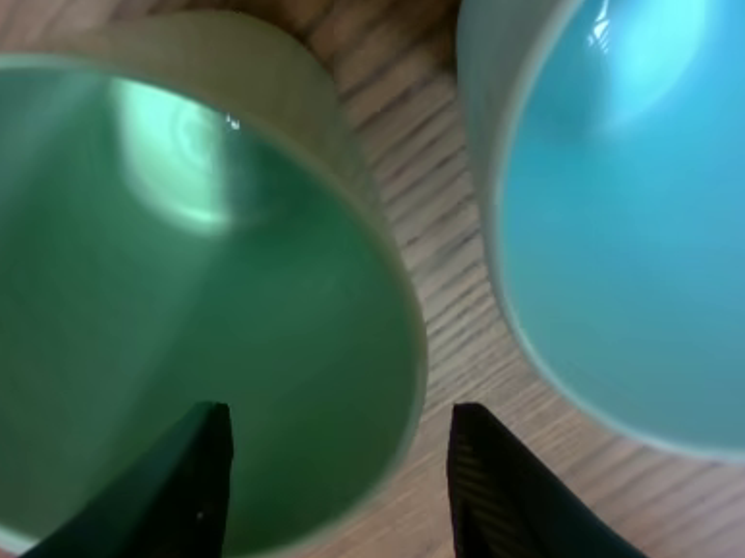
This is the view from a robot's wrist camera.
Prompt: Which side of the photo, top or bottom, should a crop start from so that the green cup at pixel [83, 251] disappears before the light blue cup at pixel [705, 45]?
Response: bottom

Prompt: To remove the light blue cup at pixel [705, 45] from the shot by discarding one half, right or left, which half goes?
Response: right

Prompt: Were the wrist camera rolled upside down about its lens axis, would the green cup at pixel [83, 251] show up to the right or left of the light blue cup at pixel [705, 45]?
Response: right

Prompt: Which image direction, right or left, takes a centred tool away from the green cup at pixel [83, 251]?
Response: right

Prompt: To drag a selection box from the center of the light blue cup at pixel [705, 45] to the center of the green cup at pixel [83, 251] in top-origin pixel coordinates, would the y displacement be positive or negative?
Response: positive

